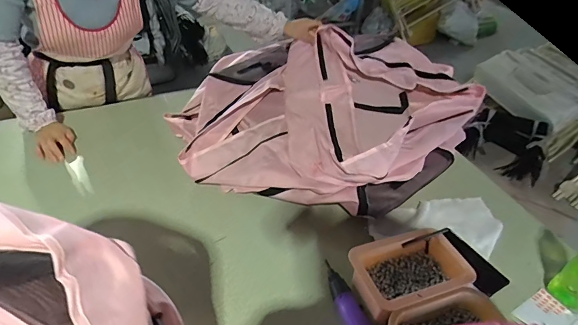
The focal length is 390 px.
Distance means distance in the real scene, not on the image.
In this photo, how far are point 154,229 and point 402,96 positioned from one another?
71.7 cm

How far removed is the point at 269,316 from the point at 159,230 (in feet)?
1.046

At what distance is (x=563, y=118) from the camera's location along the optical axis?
90.77 inches

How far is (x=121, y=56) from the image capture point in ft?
3.986

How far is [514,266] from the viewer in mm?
848

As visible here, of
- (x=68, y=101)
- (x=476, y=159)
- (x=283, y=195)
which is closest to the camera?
(x=283, y=195)

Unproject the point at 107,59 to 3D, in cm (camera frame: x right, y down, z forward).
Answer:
(-54.4, -31.0, 117.5)

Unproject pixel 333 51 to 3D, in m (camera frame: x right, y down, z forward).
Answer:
(0.129, -0.323, 1.142)

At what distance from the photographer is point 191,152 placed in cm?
95.8

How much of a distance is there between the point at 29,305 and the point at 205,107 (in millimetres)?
754

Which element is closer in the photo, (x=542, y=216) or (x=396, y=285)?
(x=396, y=285)

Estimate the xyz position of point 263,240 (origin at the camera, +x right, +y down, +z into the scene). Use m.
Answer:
(-0.057, 0.174, 0.874)

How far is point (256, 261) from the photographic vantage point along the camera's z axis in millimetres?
827

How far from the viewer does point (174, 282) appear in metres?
0.771

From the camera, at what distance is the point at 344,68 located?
109.6 cm

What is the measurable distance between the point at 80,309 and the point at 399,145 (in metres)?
0.754

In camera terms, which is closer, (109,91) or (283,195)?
(283,195)

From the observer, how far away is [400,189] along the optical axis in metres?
0.933

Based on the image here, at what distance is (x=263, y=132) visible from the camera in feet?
3.295

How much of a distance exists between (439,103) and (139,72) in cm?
94.5

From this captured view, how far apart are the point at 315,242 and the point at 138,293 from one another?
0.599 m

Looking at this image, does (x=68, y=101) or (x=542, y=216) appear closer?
(x=68, y=101)

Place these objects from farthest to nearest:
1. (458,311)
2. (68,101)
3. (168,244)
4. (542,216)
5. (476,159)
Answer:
(476,159) → (542,216) → (68,101) → (168,244) → (458,311)
